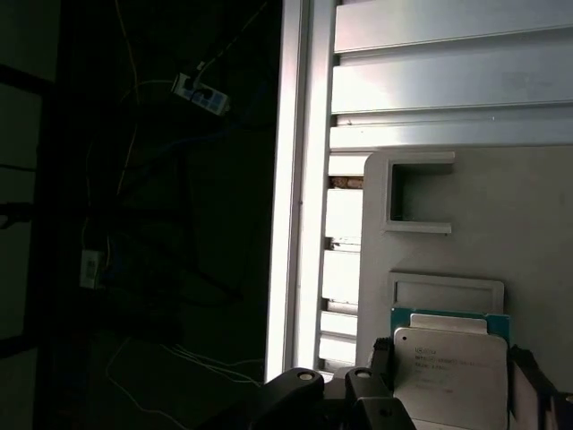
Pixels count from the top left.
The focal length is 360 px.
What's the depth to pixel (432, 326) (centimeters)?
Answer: 15.3 cm.
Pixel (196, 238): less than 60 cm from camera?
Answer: Nope.
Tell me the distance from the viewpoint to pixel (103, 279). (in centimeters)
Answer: 134.2 cm.
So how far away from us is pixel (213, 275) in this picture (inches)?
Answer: 45.5 in.
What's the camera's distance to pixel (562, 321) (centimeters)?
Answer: 16.6 cm.
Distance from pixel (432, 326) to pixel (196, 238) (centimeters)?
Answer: 109.2 cm.
